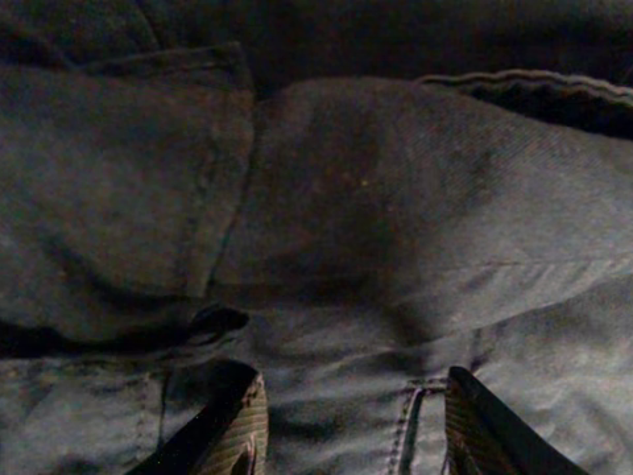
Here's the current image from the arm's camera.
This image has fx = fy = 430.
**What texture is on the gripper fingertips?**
Ridged, with parallel grooves

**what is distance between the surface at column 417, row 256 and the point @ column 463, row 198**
about 1.5cm

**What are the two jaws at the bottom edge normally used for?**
Gripping and holding objects

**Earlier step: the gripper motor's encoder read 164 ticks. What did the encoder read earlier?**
The gripper motor's encoder read 164 ticks.

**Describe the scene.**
Dark grey fabric with stitched seams and folds fills the view, and it looks like clothing. Two ridged gripper fingers reach in from the bottom edge. The lighting is dim.

